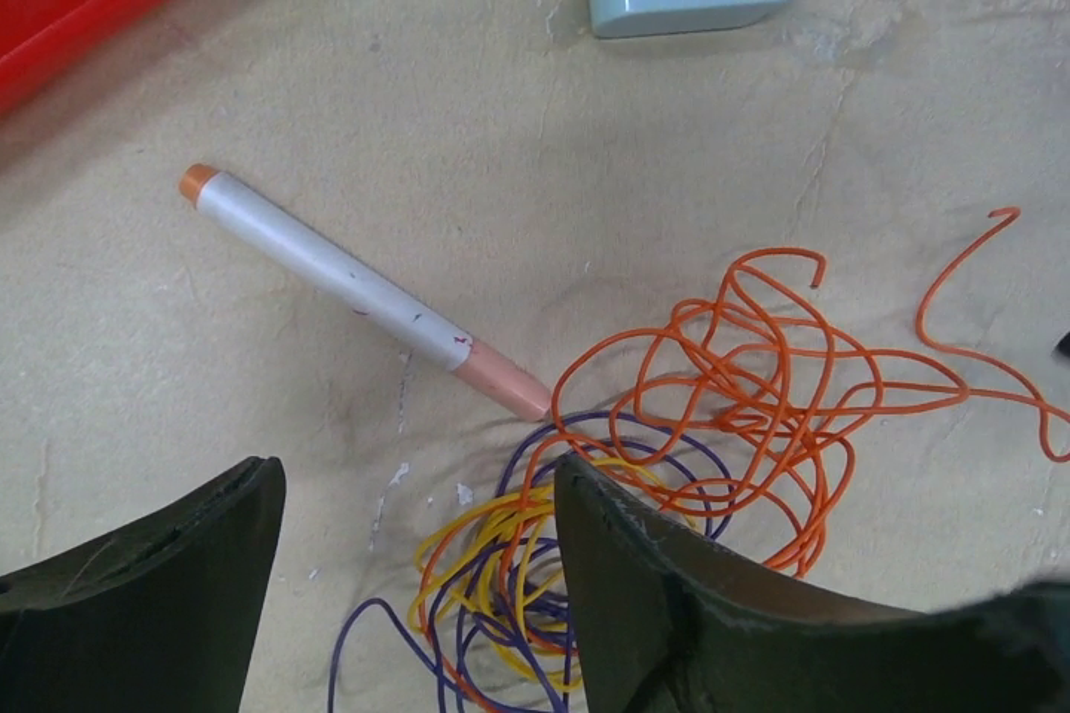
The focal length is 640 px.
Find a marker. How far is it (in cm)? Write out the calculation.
Location: (228, 201)
Edge pixels: (184, 174), (548, 408)
Size in the image = √((548 - 184)² + (408 - 174)²) = 433 px
True size ≈ 12.4 cm
Distance from the camera = focal length × true size / size in the image = 640 × 12.4 / 433 = 18.3 cm
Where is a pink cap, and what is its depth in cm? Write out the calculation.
Location: (489, 372)
Edge pixels: (468, 358), (549, 411)
Size in the image = √((549 - 468)² + (411 - 358)²) = 97 px
True size ≈ 3.1 cm
Distance from the camera = focal length × true size / size in the image = 640 × 3.1 / 97 = 20.5 cm
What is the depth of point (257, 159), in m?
0.182
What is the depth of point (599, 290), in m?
0.203
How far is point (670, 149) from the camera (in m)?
0.201
